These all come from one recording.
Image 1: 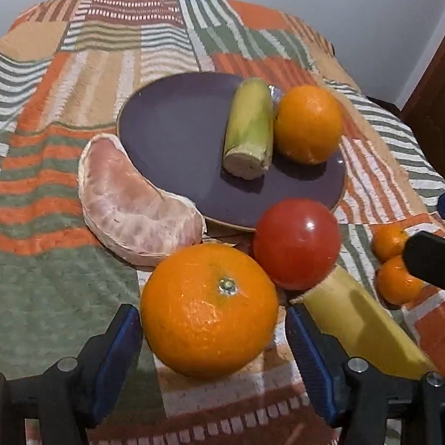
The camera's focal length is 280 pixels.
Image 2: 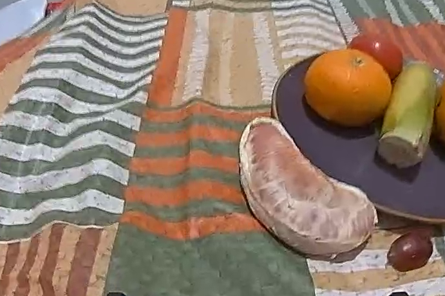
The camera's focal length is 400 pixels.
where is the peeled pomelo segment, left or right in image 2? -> right
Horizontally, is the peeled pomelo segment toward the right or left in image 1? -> left
